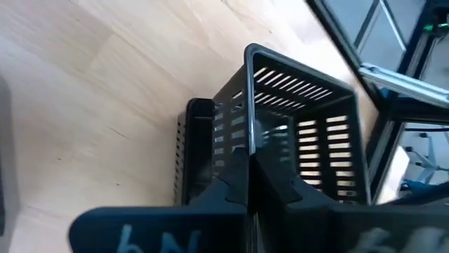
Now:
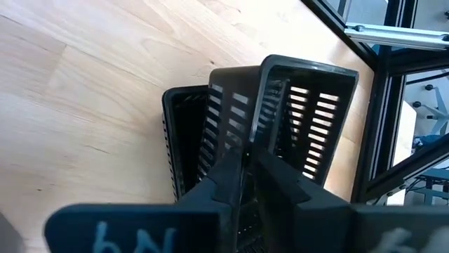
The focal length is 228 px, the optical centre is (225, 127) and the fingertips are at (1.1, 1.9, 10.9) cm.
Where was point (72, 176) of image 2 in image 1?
[92, 153]
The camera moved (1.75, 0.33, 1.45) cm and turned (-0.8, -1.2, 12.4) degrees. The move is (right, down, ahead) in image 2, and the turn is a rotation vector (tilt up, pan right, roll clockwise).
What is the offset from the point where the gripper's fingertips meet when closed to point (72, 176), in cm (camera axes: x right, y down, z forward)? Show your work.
In image 1: (92, 153)
Lens distortion: small
Without the rotation = (92, 153) rotated by (0.8, 1.2, -12.4) degrees = (107, 177)
Parallax in x = 107 - 72 = 35 px
Pixels from centre = 107 - 225 = -118 px
Depth = (focal length * move right - pixels from centre * move ahead) / parallax = (228 * 1.75 - (-118) * 1.45) / 35 = (399 - (-171.1)) / 35 = 570.1 / 35 = 16.3 cm
Right of the camera = (x - centre x) * depth / focal length = (72 - 225) * 16.3 / 228 = -10.9 cm
Down from the camera = (y - centre y) * depth / focal length = (176 - 127) * 16.3 / 228 = 3.5 cm
Offset = (right, down, depth) - fingertips = (-10.9, 3.5, 16.3) - (1.1, 1.9, 10.9) = (-12.0, 1.6, 5.4) cm
Would closing now pinch that exact spot? no
